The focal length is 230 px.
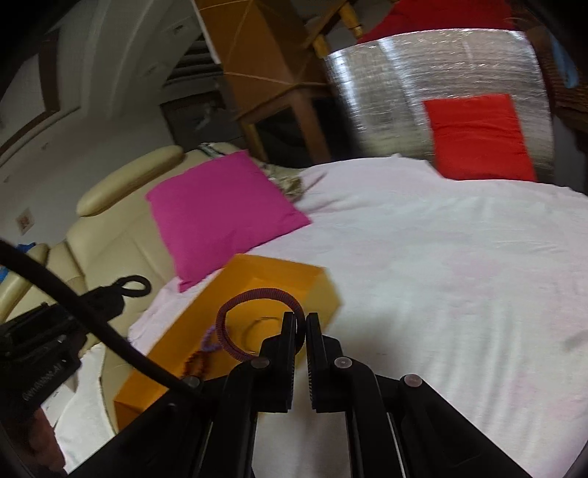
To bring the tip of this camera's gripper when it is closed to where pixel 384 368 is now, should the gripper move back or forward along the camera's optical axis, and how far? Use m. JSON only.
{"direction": "forward", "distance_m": 0.071}

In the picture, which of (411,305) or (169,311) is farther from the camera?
(169,311)

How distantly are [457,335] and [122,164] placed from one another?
183.58 inches

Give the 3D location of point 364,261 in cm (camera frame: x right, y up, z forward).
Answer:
(11.1, -0.4, 36.4)

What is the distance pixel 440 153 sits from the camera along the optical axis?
62.4 centimetres

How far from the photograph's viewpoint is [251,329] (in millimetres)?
312

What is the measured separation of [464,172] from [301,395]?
776 millimetres

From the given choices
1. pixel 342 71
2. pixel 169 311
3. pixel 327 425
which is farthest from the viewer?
pixel 342 71

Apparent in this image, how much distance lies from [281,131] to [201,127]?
4.03 metres

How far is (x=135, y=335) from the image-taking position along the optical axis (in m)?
0.48

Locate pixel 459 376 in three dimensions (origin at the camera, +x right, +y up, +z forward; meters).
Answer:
(0.154, -0.112, 0.152)

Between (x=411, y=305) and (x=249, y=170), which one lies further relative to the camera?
(x=249, y=170)

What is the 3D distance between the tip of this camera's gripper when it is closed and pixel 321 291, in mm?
124

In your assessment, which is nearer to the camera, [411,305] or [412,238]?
[411,305]

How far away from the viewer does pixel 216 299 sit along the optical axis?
1.200 feet

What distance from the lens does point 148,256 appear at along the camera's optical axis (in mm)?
572

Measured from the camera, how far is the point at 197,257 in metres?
0.53

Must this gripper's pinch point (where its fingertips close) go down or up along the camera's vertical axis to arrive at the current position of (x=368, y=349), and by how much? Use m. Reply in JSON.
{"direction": "down", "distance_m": 0.064}

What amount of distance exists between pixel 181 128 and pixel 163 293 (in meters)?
4.60

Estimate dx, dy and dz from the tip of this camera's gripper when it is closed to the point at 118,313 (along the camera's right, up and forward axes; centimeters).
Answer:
(-13.9, -0.6, 0.1)

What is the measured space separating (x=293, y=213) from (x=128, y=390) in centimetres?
56.1

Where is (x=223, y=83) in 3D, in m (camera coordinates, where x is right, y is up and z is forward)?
(-1.705, 4.031, 3.823)

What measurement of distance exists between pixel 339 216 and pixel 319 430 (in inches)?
19.79

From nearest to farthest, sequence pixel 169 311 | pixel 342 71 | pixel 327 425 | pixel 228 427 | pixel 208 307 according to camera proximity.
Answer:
pixel 228 427, pixel 327 425, pixel 208 307, pixel 169 311, pixel 342 71

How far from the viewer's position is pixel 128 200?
65.3 centimetres

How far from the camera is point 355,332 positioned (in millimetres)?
254

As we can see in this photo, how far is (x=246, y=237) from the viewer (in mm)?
556
